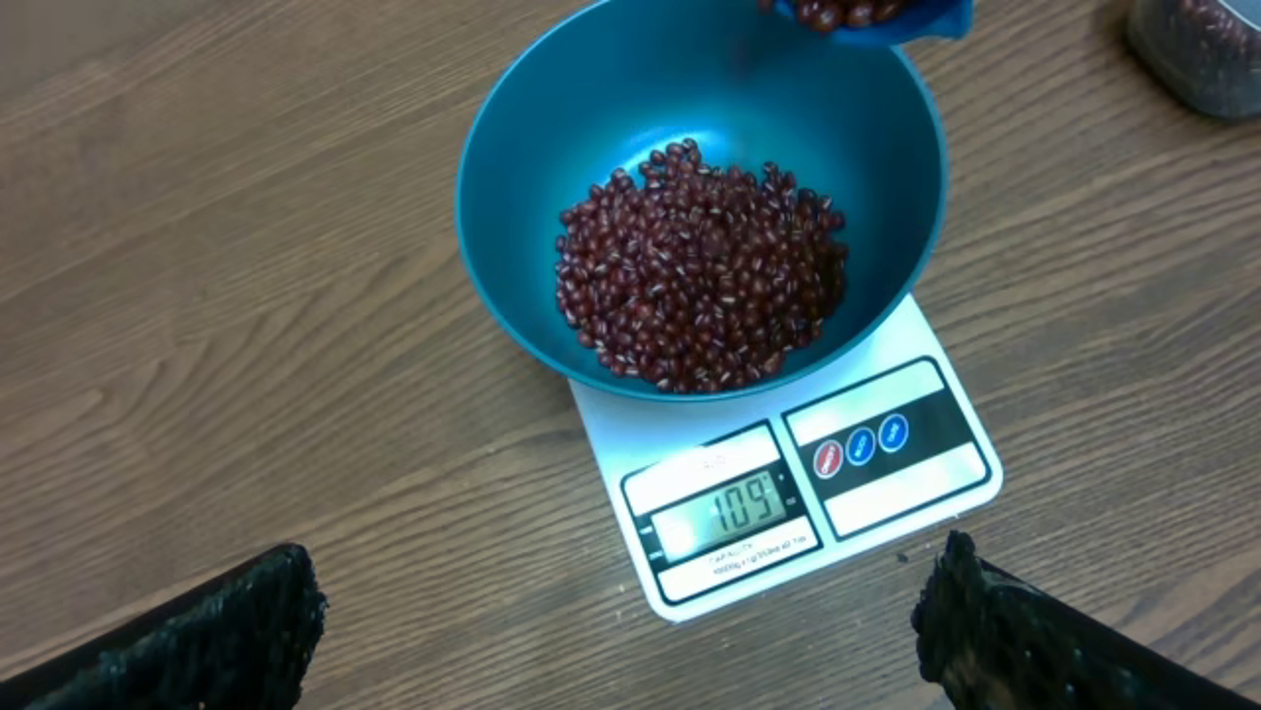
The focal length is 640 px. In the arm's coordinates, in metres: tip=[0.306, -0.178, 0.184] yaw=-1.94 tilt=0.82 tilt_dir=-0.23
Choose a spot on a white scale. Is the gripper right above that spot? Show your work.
White scale: at (769, 482)
Spot straight below the gripper: (690, 591)
Error right in the picture: about 0.034 m
Error up in the picture: about 0.042 m
Picture right, in the arm's axes = (cos(yaw), sin(yaw)) = (cos(-1.94), sin(-1.94)) = (-0.361, -0.933)
Picture up, in the arm's axes = (-sin(yaw), cos(yaw)) = (0.933, -0.361)
Move = error right * picture right + error up * picture up = 0.034 * (-0.361, -0.933) + 0.042 * (0.933, -0.361) = (0.027, -0.047) m
Goal = tip + move = (0.306, -0.178) + (0.027, -0.047) = (0.333, -0.225) m
Length of the move = sqrt(0.027^2 + (-0.047)^2) = 0.054 m
Lined up (within 0.02 m)? 0.054 >= 0.02, so no
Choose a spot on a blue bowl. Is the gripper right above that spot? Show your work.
Blue bowl: at (651, 71)
Spot straight below the gripper: (690, 591)
Error right in the picture: about -0.009 m
Error up in the picture: about 0.209 m
Picture right, in the arm's axes = (cos(yaw), sin(yaw)) = (cos(-1.94), sin(-1.94)) = (-0.361, -0.933)
Picture up, in the arm's axes = (-sin(yaw), cos(yaw)) = (0.933, -0.361)
Move = error right * picture right + error up * picture up = -0.009 * (-0.361, -0.933) + 0.209 * (0.933, -0.361) = (0.198, -0.067) m
Goal = tip + move = (0.306, -0.178) + (0.198, -0.067) = (0.504, -0.245) m
Length of the move = sqrt(0.198^2 + (-0.067)^2) = 0.209 m
Lined up (within 0.02 m)? 0.209 >= 0.02, so no
